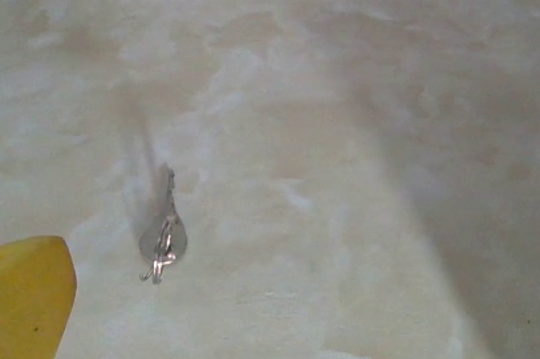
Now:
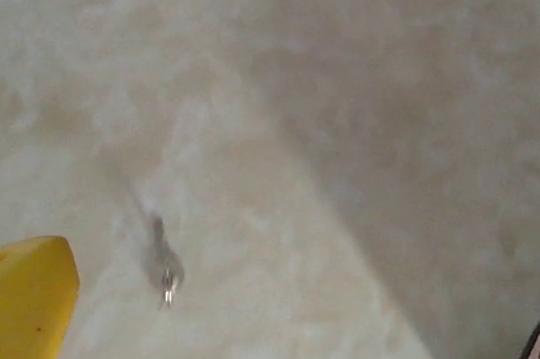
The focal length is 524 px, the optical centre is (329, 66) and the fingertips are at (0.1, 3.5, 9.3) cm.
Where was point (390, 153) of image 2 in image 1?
[490, 147]
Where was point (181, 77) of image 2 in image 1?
[236, 24]
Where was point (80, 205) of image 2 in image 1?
[78, 140]
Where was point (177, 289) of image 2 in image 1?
[173, 262]
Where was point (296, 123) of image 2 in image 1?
[370, 93]
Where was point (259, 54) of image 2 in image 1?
[334, 16]
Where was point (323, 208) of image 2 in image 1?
[391, 196]
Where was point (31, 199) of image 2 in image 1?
[23, 122]
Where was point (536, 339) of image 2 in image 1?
out of view
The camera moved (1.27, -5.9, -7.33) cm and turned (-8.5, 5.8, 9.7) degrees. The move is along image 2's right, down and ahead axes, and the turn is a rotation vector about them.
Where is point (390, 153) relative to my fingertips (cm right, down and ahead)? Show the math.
In image 1: (490, 147)
Lens distortion: small
Without the rotation = (490, 147) rotated by (8.5, -5.8, -9.7) degrees = (437, 45)
Parallax in y = 45 − 153 = -108 px
Pixels from centre = 45 − 66 = -21 px
Depth = (focal length × move down − pixels from centre × move ahead) ÷ parallax = (524 × (-5.9) − (-21) × (-7.33)) ÷ (-108) = (-3091.6 − 153.93) ÷ (-108) = -3245.53 ÷ (-108) = 30.1 cm
Right of the camera = (x − centre x) × depth ÷ focal length = (390 − 329) × 30.1 ÷ 524 = 3.5 cm
Down from the camera = (y − centre y) × depth ÷ focal length = (153 − 66) × 30.1 ÷ 524 = 5.0 cm
From the fingertips = (right, down, depth) − fingertips = (3.5, 5.0, 30.1) − (0.1, 3.5, 9.3) = (3.4, 1.5, 20.8) cm
If I closed now, would that point be between the fingertips? no
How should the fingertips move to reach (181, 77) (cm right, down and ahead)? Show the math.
In image 1: (236, 24)
Lens distortion: small
Without the rotation = (236, 24) rotated by (8.5, -5.8, -9.7) degrees = (165, -36)
Parallax in y = -36 − 77 = -113 px
Pixels from centre = -36 − 66 = -102 px
Depth = (focal length × move down − pixels from centre × move ahead) ÷ parallax = (524 × (-5.9) − (-102) × (-7.33)) ÷ (-113) = (-3091.6 − 747.66) ÷ (-113) = -3839.26 ÷ (-113) = 34.0 cm
Right of the camera = (x − centre x) × depth ÷ focal length = (181 − 329) × 34.0 ÷ 524 = -9.6 cm
Down from the camera = (y − centre y) × depth ÷ focal length = (77 − 66) × 34.0 ÷ 524 = 0.7 cm
From the fingertips = (right, down, depth) − fingertips = (-9.6, 0.7, 34.0) − (0.1, 3.5, 9.3) = (-9.7, -2.8, 24.7) cm
If I closed now, would that point be between the fingertips? no
